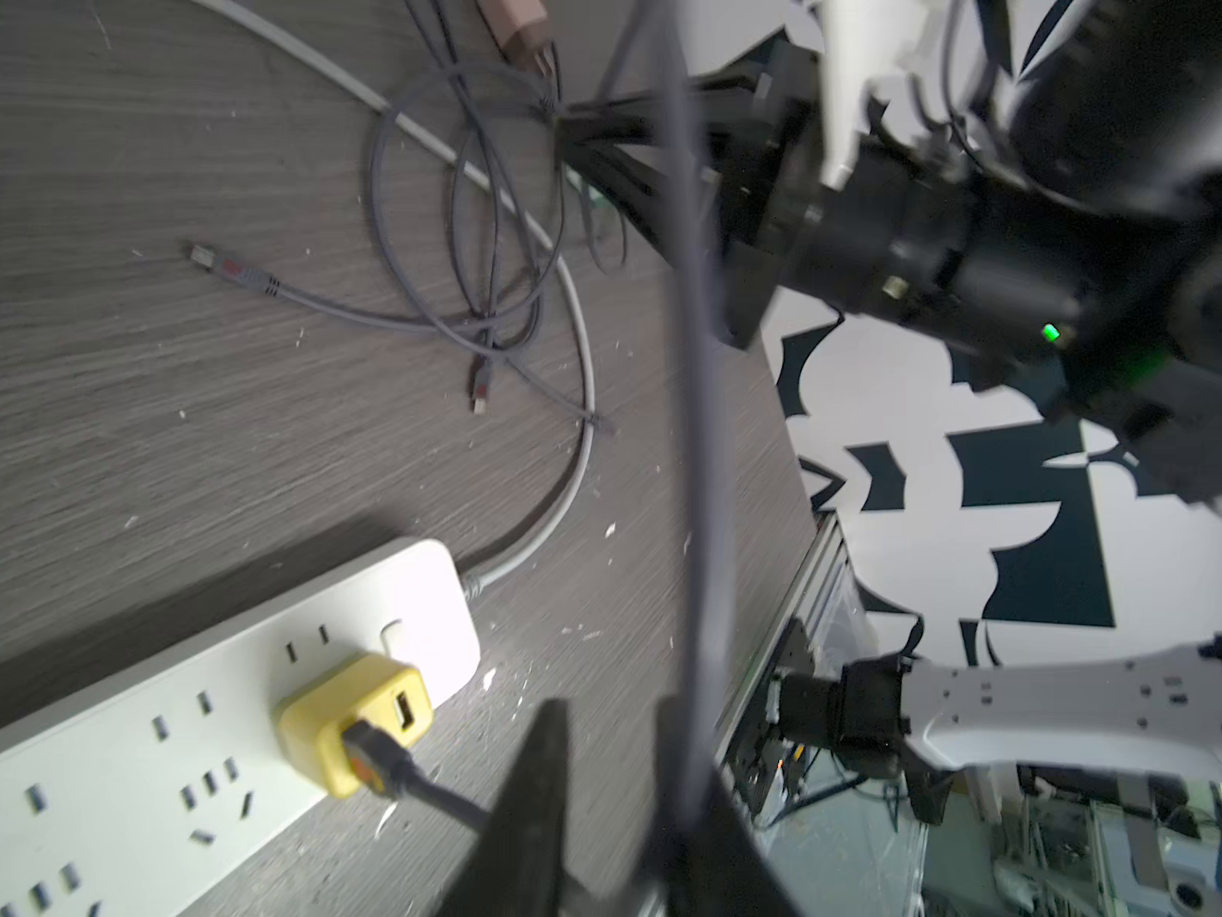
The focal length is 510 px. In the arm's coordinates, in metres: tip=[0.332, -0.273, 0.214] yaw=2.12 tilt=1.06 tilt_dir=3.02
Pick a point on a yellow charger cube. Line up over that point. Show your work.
Yellow charger cube: at (378, 689)
Going straight down, the gripper lands at: (296, 664)
Error right in the image ≈ 0.016 m
Error up in the image ≈ -0.006 m
Image right, in the arm's axes = (cos(yaw), sin(yaw)) = (cos(2.12), sin(2.12)) = (-0.522, 0.853)
Image up, in the arm's axes = (-sin(yaw), cos(yaw)) = (-0.853, -0.522)
Move = error right × image right + error up × image up = 0.016 × (-0.522, 0.853) + (-0.006) × (-0.853, -0.522) = (-0.003, 0.017) m
Target = tip + move = (0.332, -0.273) + (-0.003, 0.017) = (0.329, -0.256) m
Distance to move = √((-0.003)² + 0.017²) = 0.017 m
Lined up already (within 0.02 m)? 0.017 < 0.02, so yes
